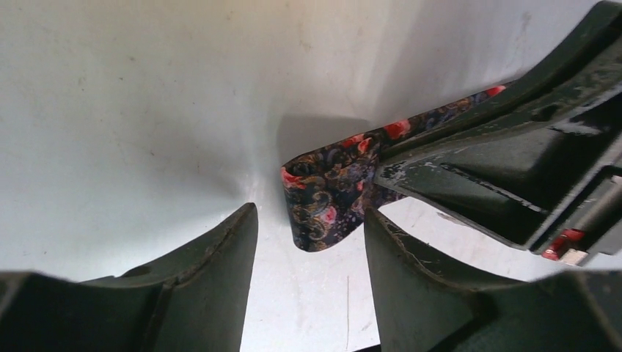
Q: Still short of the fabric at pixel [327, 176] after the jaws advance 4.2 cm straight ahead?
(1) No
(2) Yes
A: (1) No
